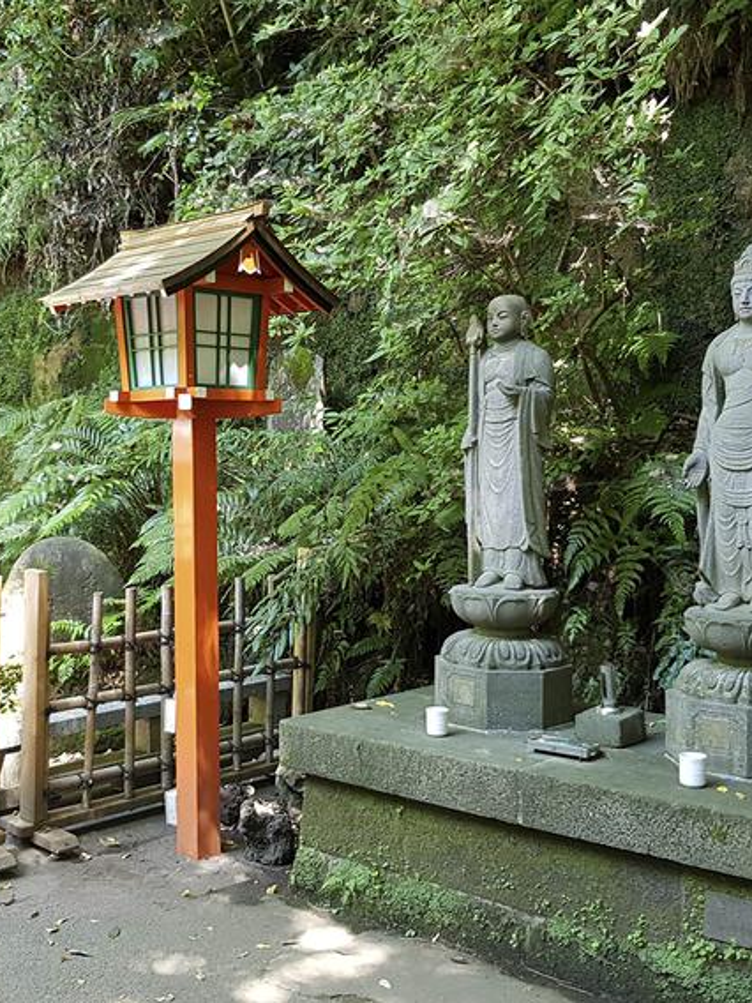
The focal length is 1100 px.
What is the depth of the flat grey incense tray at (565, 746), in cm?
450.0
